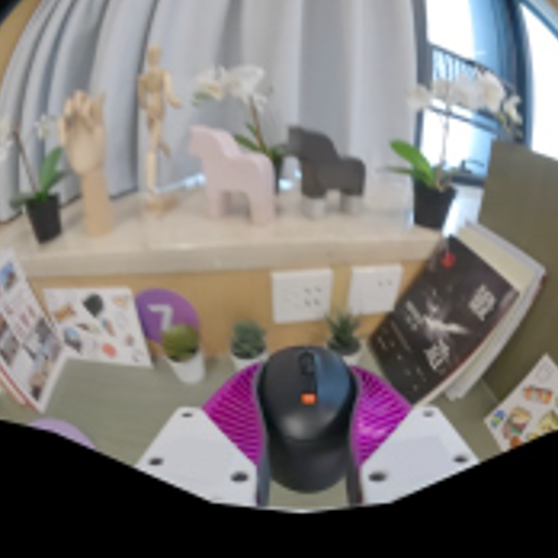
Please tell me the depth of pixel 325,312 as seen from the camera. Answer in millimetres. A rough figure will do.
445

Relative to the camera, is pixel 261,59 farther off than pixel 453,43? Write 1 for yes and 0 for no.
0

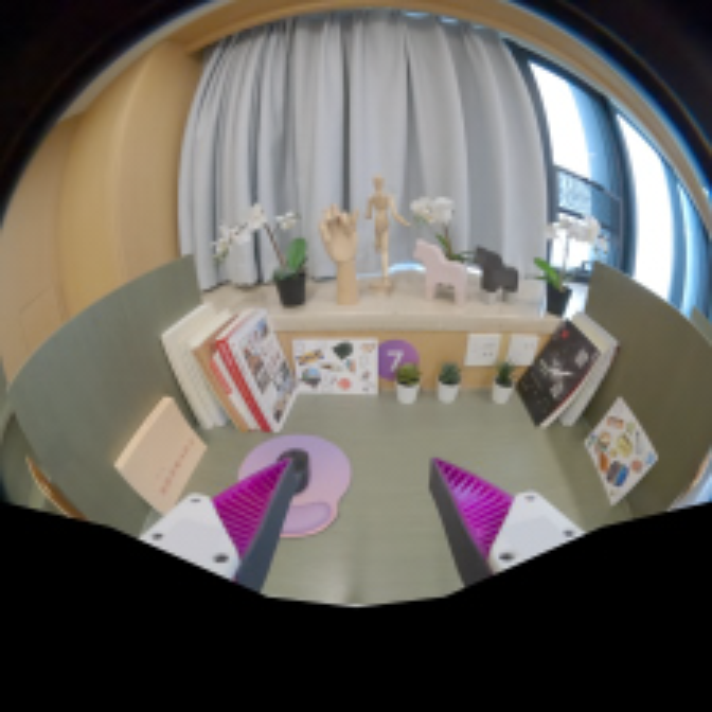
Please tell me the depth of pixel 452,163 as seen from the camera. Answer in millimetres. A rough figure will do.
719

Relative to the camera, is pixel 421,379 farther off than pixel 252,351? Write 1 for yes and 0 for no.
1

